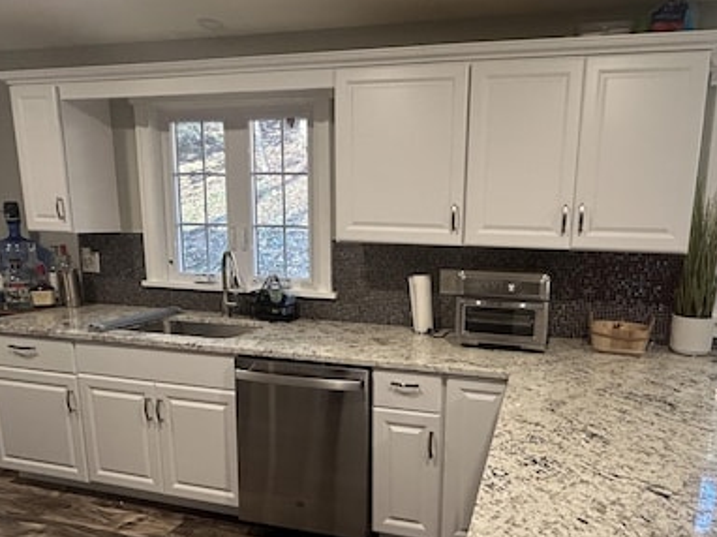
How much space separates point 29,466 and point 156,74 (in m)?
2.19

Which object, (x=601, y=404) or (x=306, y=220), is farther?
(x=306, y=220)

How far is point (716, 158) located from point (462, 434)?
5.47 feet

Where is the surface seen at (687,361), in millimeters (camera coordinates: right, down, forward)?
(1408, 397, 1987)

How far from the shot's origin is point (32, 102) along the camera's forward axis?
3.18 m

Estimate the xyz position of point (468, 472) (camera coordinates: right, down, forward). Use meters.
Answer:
(0.47, 0.86, 2.05)

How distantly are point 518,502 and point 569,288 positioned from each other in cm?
162

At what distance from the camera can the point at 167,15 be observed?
2.82 metres

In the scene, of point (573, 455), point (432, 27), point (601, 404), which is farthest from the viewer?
point (432, 27)

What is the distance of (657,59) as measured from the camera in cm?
195

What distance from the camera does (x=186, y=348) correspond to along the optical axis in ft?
8.20

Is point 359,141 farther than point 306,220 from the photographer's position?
No

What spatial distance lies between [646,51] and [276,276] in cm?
213

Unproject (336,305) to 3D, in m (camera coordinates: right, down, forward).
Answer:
(-0.10, 0.22, 2.90)

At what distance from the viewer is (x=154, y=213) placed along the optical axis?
3.32 m

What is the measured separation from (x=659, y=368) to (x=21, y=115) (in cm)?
351

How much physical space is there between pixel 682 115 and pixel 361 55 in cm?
138

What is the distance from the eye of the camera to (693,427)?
52.1 inches

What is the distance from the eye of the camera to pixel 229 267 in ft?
10.0

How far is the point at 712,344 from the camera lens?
7.09ft

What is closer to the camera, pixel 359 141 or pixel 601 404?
pixel 601 404

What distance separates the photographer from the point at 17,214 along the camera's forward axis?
360 centimetres

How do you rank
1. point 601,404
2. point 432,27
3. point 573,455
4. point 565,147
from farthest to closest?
point 432,27
point 565,147
point 601,404
point 573,455
